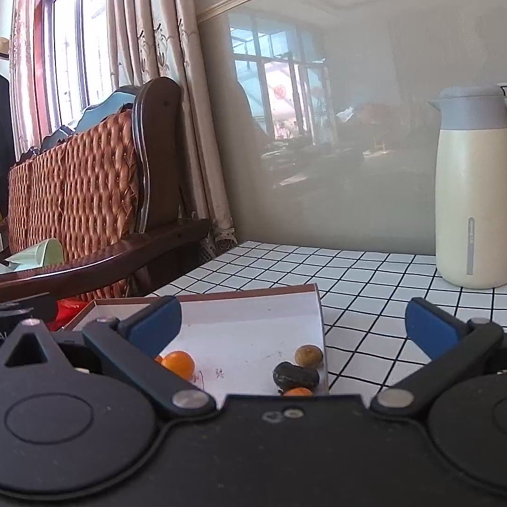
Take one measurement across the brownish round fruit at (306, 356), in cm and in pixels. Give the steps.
True span: about 2.8 cm
Opposite edges: (294, 356), (323, 356)
Apparent span = 323 - 294 = 29 px
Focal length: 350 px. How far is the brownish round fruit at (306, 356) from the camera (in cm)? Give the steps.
Depth = focal length * true span / apparent span = 350 * 2.8 / 29 = 33.8 cm
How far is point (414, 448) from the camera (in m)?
0.044
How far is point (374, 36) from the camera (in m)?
0.537
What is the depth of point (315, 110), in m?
0.641
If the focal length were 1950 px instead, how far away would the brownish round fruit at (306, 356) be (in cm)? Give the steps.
Depth = focal length * true span / apparent span = 1950 * 2.8 / 29 = 188.3 cm
